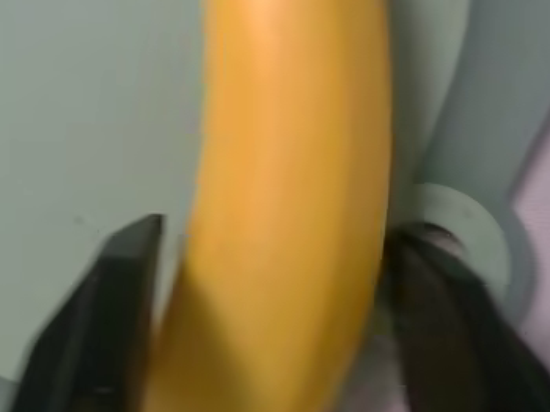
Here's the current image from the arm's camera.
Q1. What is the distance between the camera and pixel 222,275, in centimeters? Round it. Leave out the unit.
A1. 10

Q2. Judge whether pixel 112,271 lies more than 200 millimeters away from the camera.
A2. no

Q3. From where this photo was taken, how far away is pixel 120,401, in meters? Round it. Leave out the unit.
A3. 0.08

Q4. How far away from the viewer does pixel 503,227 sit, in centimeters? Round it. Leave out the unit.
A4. 13

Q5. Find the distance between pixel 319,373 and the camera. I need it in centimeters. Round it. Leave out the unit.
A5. 10

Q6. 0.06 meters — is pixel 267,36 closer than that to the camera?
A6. no

